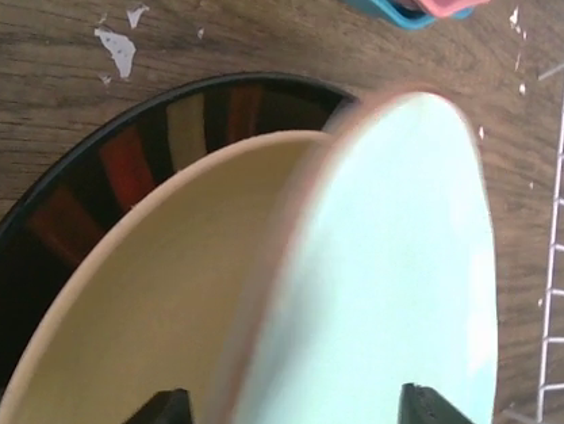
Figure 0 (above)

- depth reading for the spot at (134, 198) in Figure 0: 13.6 centimeters
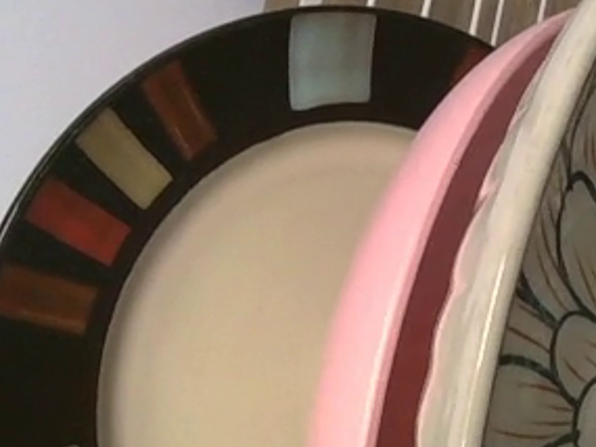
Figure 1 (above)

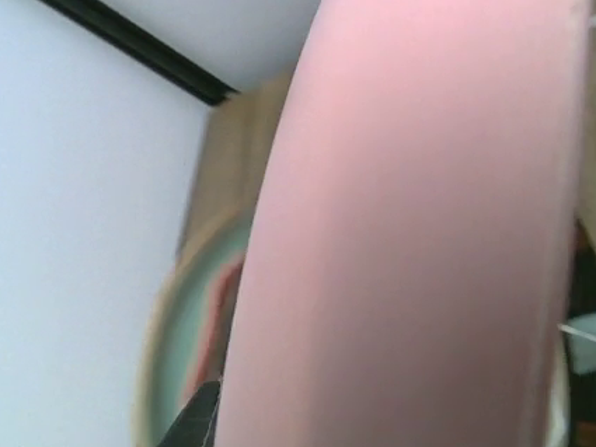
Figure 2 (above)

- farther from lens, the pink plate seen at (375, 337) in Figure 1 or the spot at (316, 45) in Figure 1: the spot at (316, 45) in Figure 1
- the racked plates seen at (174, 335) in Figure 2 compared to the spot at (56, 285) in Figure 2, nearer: the racked plates seen at (174, 335) in Figure 2
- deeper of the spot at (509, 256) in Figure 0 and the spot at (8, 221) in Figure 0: the spot at (509, 256) in Figure 0
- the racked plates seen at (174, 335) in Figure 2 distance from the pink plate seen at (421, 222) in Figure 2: 19.2 centimeters
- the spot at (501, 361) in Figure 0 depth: 33.9 centimeters
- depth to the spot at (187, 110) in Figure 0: 13.9 centimeters
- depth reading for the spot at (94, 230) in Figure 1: 21.7 centimeters
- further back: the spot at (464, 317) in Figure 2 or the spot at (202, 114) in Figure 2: the spot at (202, 114) in Figure 2
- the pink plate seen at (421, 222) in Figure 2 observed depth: 6.0 centimeters
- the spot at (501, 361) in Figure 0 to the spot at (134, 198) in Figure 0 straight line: 28.9 centimeters
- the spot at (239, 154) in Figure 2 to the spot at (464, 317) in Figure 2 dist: 58.3 centimeters
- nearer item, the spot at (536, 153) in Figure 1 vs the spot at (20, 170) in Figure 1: the spot at (536, 153) in Figure 1
